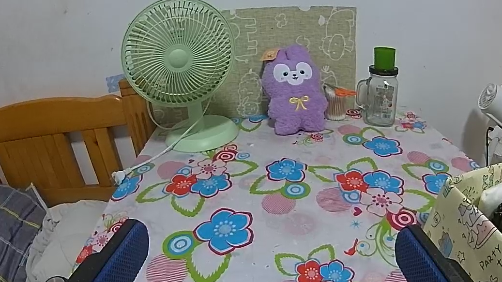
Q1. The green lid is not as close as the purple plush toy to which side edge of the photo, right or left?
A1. left

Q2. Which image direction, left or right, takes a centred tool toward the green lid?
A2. right

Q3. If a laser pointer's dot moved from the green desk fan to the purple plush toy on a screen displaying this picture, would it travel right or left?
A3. right

